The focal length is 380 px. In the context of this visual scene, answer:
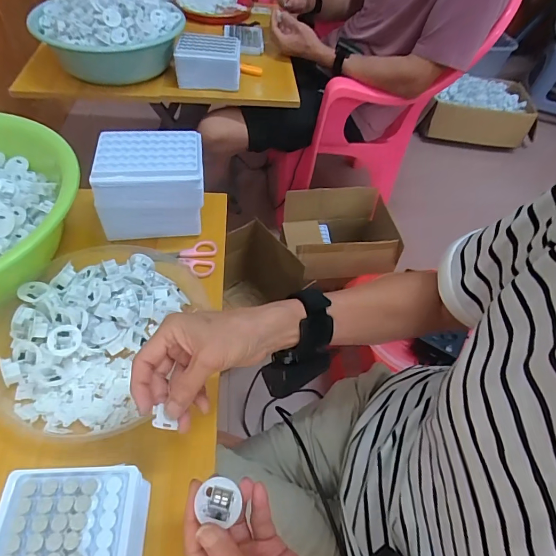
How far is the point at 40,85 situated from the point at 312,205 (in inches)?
25.95

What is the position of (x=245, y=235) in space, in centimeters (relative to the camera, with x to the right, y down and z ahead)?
(-7.9, -10.4, 93.1)

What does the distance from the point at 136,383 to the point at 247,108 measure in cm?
67.9

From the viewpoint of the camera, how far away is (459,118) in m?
1.573

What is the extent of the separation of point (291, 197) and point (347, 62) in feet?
1.095

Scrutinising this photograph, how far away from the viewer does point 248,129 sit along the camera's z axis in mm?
852

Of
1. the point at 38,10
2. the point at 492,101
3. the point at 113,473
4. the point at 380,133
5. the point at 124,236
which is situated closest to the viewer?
the point at 113,473

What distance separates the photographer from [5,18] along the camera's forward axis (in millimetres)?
1091

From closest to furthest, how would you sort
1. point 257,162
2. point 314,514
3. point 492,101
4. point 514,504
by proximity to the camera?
point 514,504 < point 314,514 < point 257,162 < point 492,101

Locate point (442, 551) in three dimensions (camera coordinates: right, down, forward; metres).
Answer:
(0.112, 0.186, 0.266)

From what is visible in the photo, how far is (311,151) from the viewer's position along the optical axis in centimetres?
103.3

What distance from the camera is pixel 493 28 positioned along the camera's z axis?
83.9 centimetres

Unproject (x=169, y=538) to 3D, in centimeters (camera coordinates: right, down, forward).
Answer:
(-9.6, 23.0, 33.9)

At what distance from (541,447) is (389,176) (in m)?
1.168

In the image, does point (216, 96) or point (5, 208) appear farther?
point (216, 96)

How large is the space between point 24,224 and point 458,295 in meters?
0.485

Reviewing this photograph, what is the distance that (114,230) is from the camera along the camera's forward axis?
50.6cm

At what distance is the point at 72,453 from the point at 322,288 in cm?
76.8

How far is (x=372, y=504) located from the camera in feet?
1.226

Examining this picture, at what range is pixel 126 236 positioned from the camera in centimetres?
52.1

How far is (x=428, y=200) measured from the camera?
146.1cm

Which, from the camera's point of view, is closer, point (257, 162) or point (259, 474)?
point (259, 474)

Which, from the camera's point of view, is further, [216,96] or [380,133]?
[380,133]
